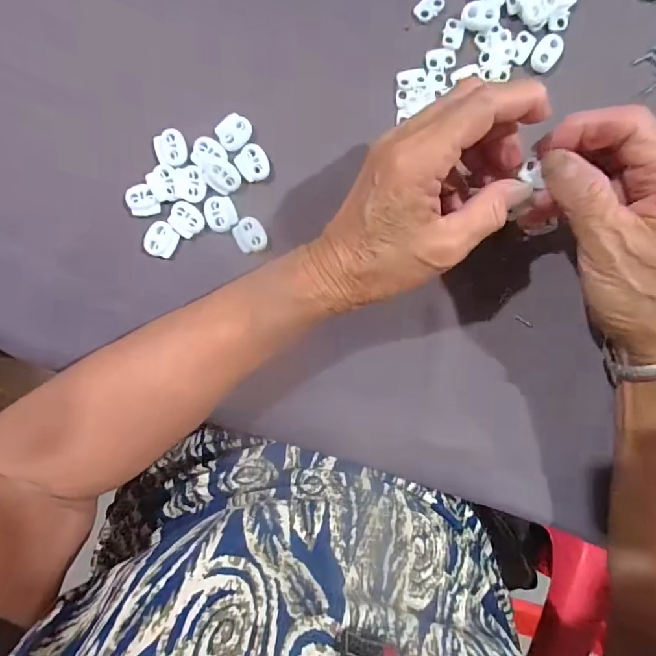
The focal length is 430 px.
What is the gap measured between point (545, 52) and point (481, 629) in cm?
34.1

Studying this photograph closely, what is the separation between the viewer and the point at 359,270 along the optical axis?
0.716 ft

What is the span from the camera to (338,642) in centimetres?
18.3

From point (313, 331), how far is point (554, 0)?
0.25 metres

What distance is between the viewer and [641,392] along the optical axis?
0.783 feet

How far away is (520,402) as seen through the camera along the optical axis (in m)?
0.28

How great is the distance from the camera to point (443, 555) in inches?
10.13

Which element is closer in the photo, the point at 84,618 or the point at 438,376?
the point at 84,618

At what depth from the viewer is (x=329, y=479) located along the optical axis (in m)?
0.29

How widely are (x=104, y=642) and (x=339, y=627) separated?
0.305ft

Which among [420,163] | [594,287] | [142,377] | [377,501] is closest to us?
[420,163]

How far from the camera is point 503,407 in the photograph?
0.28 meters

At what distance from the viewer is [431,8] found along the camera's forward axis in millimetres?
267

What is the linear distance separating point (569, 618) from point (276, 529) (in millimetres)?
261

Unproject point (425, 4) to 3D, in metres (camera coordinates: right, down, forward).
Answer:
(0.060, -0.199, 0.267)

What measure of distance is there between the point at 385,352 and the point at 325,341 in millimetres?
42

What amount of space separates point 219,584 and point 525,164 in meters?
0.25

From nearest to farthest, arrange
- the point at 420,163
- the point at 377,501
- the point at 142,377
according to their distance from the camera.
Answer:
the point at 420,163, the point at 142,377, the point at 377,501

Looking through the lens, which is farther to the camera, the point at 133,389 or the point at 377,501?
the point at 377,501

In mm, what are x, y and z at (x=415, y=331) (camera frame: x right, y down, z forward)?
(59, 3, 289)

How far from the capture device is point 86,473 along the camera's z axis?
244 mm

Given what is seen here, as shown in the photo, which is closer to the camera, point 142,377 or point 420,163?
point 420,163

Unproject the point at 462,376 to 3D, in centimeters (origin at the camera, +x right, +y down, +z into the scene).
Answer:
(9.0, 3.2, 28.7)
